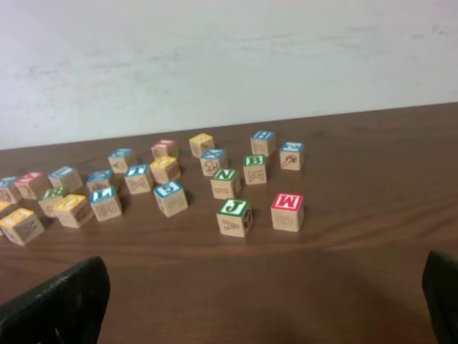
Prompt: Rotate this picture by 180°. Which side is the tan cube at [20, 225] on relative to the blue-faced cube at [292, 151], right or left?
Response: right

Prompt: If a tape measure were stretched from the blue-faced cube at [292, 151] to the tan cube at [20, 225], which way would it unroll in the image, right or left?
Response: left

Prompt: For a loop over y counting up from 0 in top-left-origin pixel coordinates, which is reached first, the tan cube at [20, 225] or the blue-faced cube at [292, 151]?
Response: the blue-faced cube

